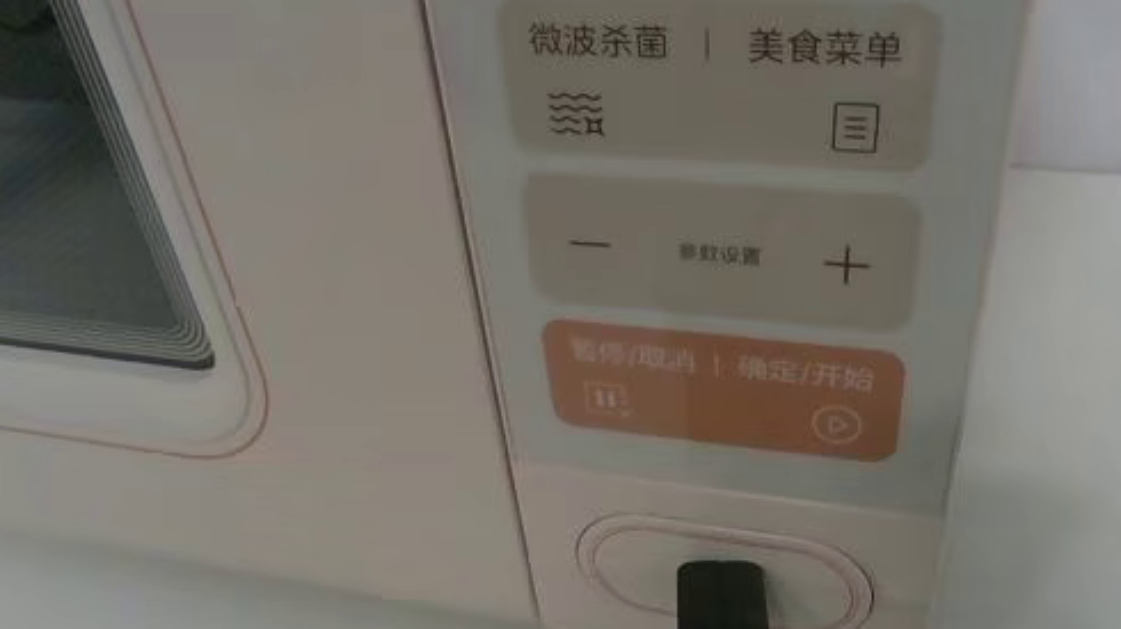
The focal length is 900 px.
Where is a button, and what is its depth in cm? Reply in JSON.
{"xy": [744, 252], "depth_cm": 13.3}
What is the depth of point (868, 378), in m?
0.140
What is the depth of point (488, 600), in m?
0.195
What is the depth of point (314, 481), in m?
0.187
